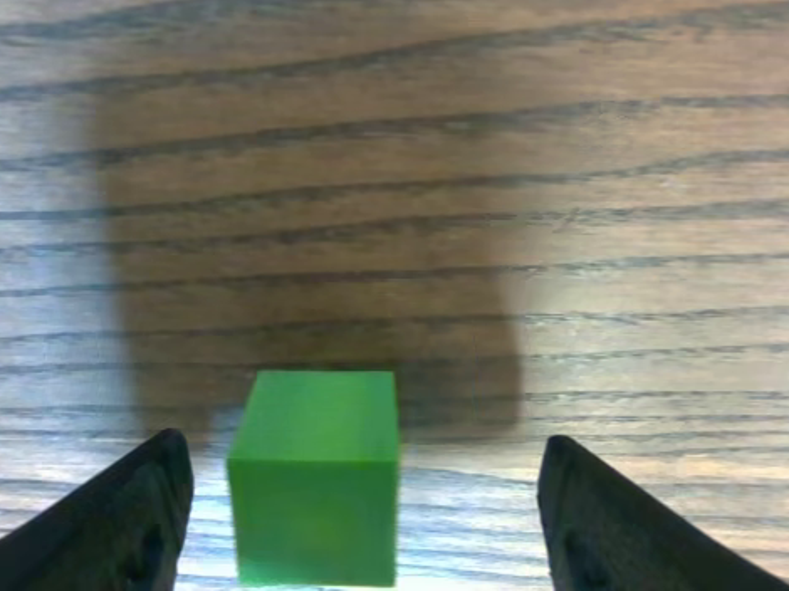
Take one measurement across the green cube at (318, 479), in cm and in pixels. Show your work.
Physical span: about 2.5 cm
Endpoints: (227, 479), (398, 479)
Span in the image = 398 - 227 = 171 px
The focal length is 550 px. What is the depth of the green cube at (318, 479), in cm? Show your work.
Depth = focal length * physical span / span in the image = 550 * 2.5 / 171 = 8.0 cm
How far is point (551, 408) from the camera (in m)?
0.11
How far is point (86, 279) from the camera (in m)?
0.11
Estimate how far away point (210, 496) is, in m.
0.12
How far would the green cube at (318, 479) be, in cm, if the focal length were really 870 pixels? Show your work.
Depth = focal length * physical span / span in the image = 870 * 2.5 / 171 = 12.7 cm
